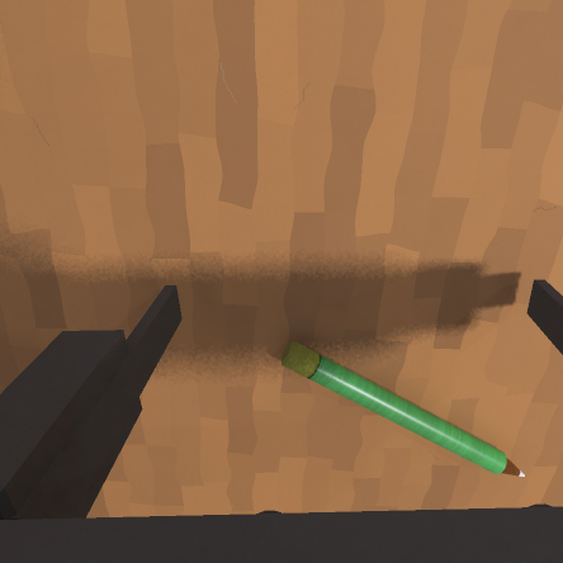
Prompt: How far would the fingers have to move in a straight line to touch the pen @ x=394, y=408? Reply in plain English.
Response: About 2 in straight-line.

Prompt: How far would the fingers have to move in a straight line to touch the surface at x=501, y=255? Reply in plain English.
Response: About 2 in straight-line.

Prompt: How far would the fingers have to move in a straight line to touch the surface at x=438, y=294? Reply in plain English.
Response: About 1 in straight-line.

